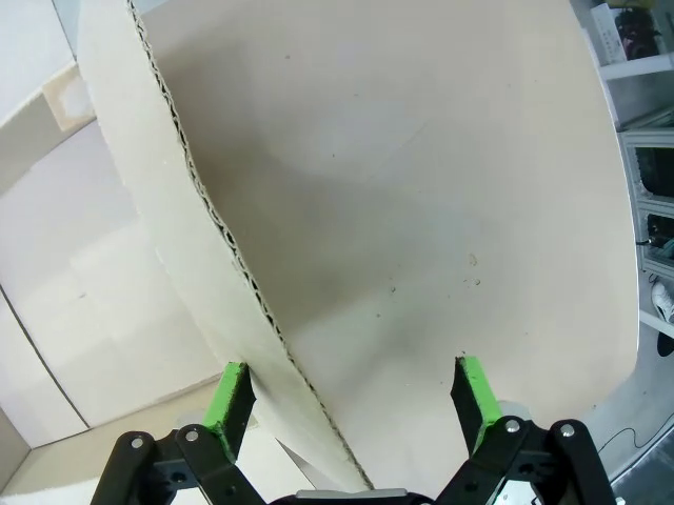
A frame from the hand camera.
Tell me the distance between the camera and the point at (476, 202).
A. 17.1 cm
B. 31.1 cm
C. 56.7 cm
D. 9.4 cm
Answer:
B
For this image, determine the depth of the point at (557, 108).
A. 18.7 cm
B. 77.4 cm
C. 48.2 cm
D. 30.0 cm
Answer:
D
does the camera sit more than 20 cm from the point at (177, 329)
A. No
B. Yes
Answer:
B
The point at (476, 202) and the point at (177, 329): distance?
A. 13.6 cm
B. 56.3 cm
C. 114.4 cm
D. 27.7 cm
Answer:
D
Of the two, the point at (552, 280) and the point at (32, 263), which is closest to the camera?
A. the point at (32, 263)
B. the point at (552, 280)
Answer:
A
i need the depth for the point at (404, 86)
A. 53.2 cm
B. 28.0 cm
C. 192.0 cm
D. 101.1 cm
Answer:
B
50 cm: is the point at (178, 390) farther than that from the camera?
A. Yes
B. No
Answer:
B
